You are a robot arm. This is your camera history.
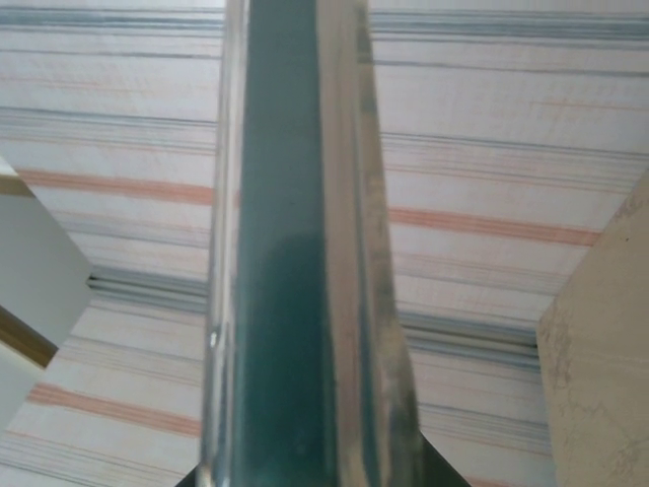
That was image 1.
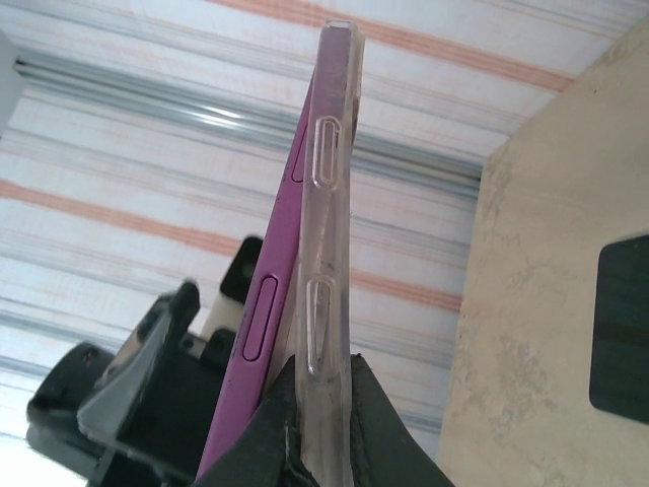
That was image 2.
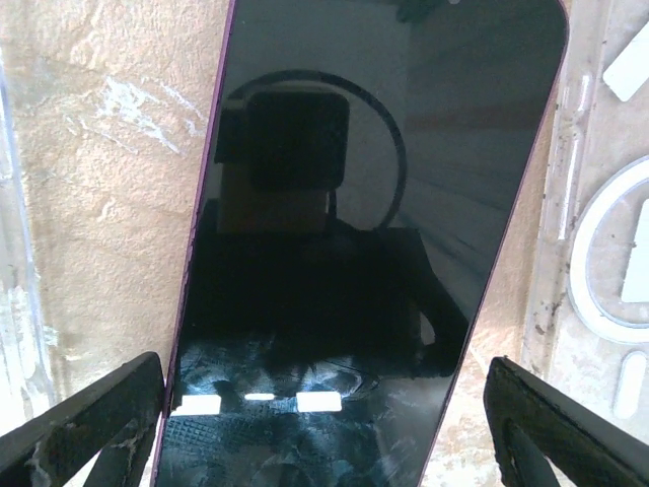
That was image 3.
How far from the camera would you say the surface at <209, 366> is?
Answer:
The depth is 94 mm.
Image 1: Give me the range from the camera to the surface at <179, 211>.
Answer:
It's about 685 mm away.
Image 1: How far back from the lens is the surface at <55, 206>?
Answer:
Maybe 754 mm.
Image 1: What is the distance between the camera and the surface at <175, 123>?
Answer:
539 mm from the camera.
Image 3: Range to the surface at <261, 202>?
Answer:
About 87 mm from the camera.
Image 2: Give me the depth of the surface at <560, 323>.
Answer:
Approximately 421 mm.
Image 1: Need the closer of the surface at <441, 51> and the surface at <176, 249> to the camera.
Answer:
Closer: the surface at <441, 51>
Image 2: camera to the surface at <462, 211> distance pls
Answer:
808 mm.
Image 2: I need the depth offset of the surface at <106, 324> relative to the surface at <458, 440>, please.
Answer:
My estimate is 139 mm.
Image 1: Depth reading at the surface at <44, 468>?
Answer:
About 686 mm.
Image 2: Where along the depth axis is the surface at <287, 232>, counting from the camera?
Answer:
Approximately 101 mm.
